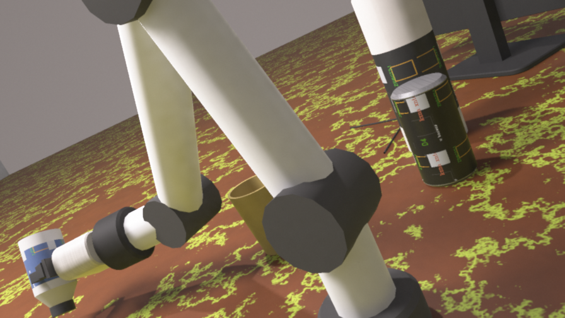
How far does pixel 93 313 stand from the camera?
0.67 m

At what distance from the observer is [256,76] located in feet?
1.07

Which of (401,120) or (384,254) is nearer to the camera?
(384,254)

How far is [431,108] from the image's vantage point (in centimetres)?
53.0

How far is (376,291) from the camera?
1.138 feet

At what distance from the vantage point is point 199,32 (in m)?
0.31

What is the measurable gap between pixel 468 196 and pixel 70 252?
0.47m

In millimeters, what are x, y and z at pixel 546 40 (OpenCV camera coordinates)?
(500, -225, 908)

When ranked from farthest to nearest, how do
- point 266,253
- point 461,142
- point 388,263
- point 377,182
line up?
1. point 266,253
2. point 461,142
3. point 388,263
4. point 377,182

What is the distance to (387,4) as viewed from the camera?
0.62 metres

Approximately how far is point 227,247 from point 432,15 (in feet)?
2.27

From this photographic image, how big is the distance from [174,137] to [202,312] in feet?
0.71

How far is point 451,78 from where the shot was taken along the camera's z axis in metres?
0.96

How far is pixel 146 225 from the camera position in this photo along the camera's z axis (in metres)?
0.56

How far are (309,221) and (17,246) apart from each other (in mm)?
1288

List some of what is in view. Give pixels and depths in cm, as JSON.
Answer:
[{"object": "bottle", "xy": [53, 287], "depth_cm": 61.0}, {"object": "can", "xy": [434, 130], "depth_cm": 53.7}]

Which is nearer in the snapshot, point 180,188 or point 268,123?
point 268,123

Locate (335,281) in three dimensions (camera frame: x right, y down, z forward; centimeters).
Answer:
(3.8, 8.8, 34.6)
